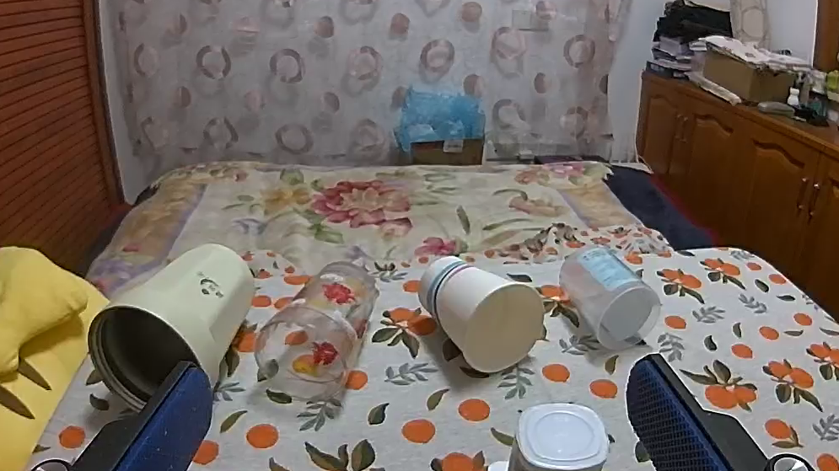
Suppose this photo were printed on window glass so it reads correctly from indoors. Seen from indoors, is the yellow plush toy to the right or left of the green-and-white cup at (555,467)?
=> Left
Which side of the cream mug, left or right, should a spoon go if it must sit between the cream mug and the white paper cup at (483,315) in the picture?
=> Right
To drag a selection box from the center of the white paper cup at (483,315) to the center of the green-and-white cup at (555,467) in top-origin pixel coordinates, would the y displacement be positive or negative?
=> Positive
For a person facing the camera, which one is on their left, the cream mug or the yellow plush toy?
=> The cream mug
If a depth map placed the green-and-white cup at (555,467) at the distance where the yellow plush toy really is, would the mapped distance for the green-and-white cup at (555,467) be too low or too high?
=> Too high
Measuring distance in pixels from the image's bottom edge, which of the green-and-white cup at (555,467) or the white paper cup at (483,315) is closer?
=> The green-and-white cup
